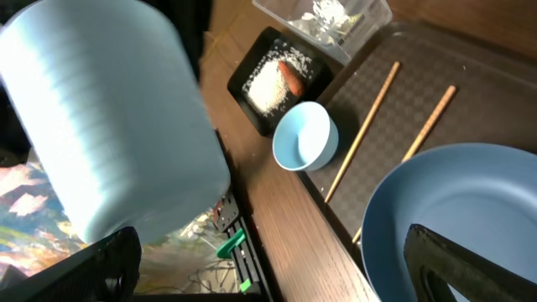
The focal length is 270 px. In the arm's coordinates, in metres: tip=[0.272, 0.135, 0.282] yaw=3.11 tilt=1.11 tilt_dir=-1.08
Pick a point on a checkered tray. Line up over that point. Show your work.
Checkered tray: pixel (489, 116)
Spot straight below the gripper: (463, 273)
Offset right in the image ≈ 0.070 m
Offset up in the image ≈ 0.163 m
Image right, in the arm's axes = (cos(yaw), sin(yaw)) = (cos(3.11), sin(3.11)) = (-1.000, 0.032)
Image up, in the arm's axes = (-sin(yaw), cos(yaw)) = (-0.032, -1.000)
Move = offset right · image right + offset up · image up = 0.070 · (-1.000, 0.032) + 0.163 · (-0.032, -1.000) = (-0.075, -0.161) m
Goal = tip + move = (0.272, 0.135) + (-0.075, -0.161) = (0.197, -0.026) m
Length of the move = √((-0.075)² + (-0.161)²) = 0.178 m
Lined up to begin with (within 0.02 m)? 0.178 ≥ 0.02, so no
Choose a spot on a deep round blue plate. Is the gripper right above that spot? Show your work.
Deep round blue plate: pixel (461, 190)
Spot straight below the gripper: (463, 273)
Offset right in the image ≈ 0.022 m
Offset up in the image ≈ 0.085 m
Image right, in the arm's axes = (cos(yaw), sin(yaw)) = (cos(3.11), sin(3.11)) = (-1.000, 0.032)
Image up, in the arm's axes = (-sin(yaw), cos(yaw)) = (-0.032, -1.000)
Move = offset right · image right + offset up · image up = 0.022 · (-1.000, 0.032) + 0.085 · (-0.032, -1.000) = (-0.025, -0.084) m
Goal = tip + move = (0.272, 0.135) + (-0.025, -0.084) = (0.247, 0.051) m
Length of the move = √((-0.025)² + (-0.084)²) = 0.088 m
Lined up (within 0.02 m)? 0.088 ≥ 0.02, so no
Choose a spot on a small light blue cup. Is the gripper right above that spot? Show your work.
Small light blue cup: pixel (306, 137)
Spot straight below the gripper: (463, 273)
Offset right in the image ≈ -0.185 m
Offset up in the image ≈ 0.231 m
Image right, in the arm's axes = (cos(yaw), sin(yaw)) = (cos(3.11), sin(3.11)) = (-1.000, 0.032)
Image up, in the arm's axes = (-sin(yaw), cos(yaw)) = (-0.032, -1.000)
Move = offset right · image right + offset up · image up = -0.185 · (-1.000, 0.032) + 0.231 · (-0.032, -1.000) = (0.178, -0.237) m
Goal = tip + move = (0.272, 0.135) + (0.178, -0.237) = (0.450, -0.102) m
Length of the move = √(0.178² + (-0.237)²) = 0.296 m
Lined up (within 0.02 m)? 0.296 ≥ 0.02, so no
